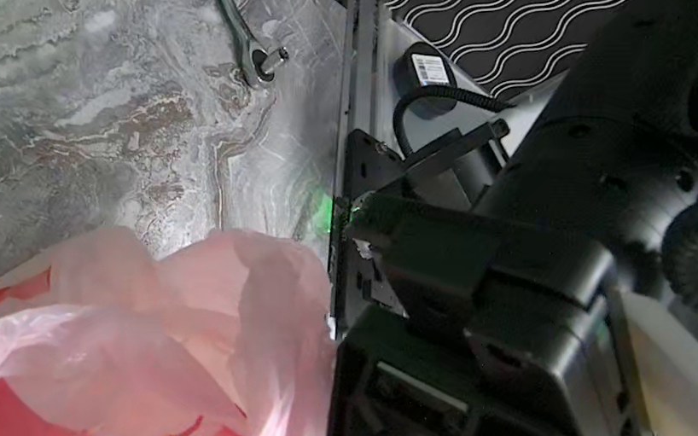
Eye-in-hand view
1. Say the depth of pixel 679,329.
15.0cm
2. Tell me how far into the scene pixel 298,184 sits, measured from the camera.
50.3cm
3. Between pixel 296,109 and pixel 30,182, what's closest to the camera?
Pixel 30,182
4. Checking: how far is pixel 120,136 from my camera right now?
39.4cm
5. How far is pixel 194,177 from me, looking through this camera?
42.7cm
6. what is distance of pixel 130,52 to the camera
42.7cm
